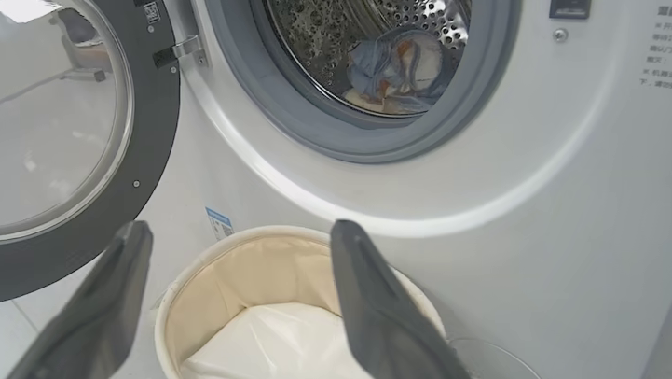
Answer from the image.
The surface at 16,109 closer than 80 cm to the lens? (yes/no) Yes
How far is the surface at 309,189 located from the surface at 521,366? About 28.1 cm
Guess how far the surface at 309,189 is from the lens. About 57.2 cm
